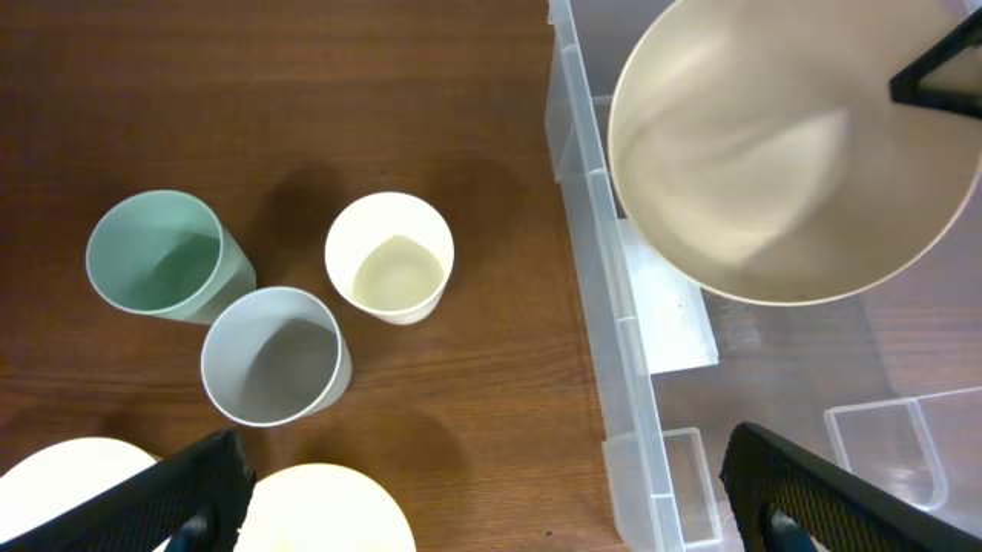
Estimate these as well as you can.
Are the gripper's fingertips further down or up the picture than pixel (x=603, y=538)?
up

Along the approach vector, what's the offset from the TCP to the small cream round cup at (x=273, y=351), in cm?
21.5 cm

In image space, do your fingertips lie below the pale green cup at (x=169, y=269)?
yes

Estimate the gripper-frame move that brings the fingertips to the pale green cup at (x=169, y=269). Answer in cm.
22.9 cm to the left, then 7.6 cm down, then 24.5 cm forward

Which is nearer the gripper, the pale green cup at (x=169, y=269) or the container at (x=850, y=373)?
the pale green cup

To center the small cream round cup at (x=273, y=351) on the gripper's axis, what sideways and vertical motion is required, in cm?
15.2 cm to the left, then 12.6 cm down

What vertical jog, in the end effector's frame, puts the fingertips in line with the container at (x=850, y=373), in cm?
16.3 cm down

